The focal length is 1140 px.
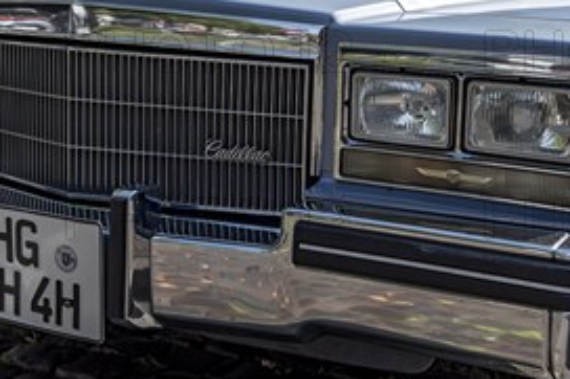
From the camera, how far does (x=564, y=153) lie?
7.82 feet

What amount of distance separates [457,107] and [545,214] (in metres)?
0.29

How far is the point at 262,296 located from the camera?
2560mm

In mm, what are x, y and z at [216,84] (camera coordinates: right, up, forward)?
(-162, 248, 2685)

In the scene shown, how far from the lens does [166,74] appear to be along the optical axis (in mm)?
2745

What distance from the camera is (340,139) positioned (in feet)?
8.43

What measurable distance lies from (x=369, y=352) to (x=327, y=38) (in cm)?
73

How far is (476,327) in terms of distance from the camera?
2403mm

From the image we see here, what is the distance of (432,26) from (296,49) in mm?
311

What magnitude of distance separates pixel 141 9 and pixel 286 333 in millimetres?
838

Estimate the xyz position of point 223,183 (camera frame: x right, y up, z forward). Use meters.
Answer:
(-0.15, 0.02, 2.75)

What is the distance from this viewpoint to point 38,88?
9.77ft

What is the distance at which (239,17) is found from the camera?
259 cm

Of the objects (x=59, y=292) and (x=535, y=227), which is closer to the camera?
(x=535, y=227)

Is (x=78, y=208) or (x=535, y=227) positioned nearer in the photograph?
(x=535, y=227)

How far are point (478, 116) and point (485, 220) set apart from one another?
0.74 ft

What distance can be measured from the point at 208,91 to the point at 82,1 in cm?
40

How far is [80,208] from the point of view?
2.89 meters

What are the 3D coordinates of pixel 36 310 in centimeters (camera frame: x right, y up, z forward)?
(-62, -30, 288)

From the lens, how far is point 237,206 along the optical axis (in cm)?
273
